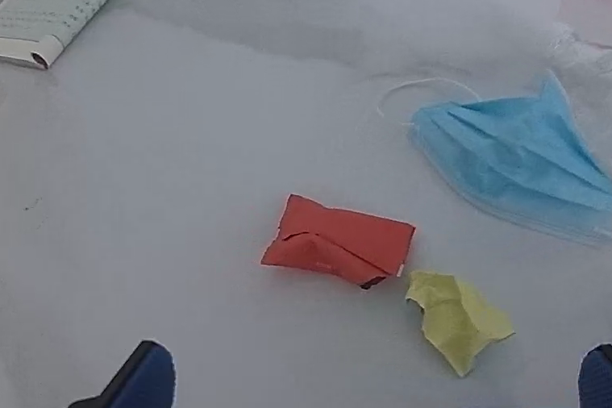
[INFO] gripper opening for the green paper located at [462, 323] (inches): 1.6
